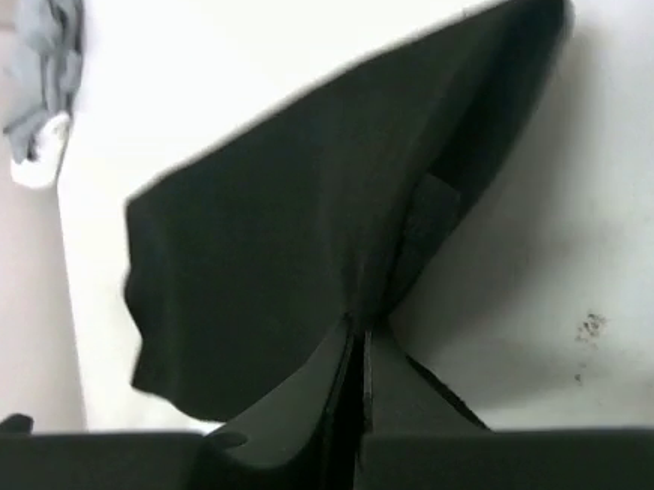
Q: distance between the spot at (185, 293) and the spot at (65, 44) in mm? about 372 mm
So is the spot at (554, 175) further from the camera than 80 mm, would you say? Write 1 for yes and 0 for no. 1
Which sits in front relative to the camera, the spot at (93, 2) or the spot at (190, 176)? the spot at (190, 176)
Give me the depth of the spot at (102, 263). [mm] about 632 mm
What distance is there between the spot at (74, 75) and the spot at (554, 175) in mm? about 591 mm
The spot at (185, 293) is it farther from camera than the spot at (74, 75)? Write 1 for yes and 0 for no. 0
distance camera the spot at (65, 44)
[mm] about 625 mm
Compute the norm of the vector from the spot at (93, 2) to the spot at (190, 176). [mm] about 323 mm
